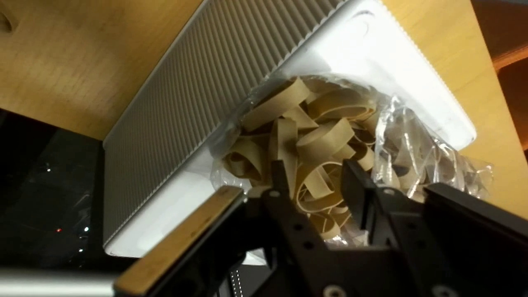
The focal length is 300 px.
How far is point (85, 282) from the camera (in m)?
0.383
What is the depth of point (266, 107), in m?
0.198
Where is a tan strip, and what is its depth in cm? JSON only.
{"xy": [292, 96], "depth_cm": 19.3}
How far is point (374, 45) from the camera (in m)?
0.205
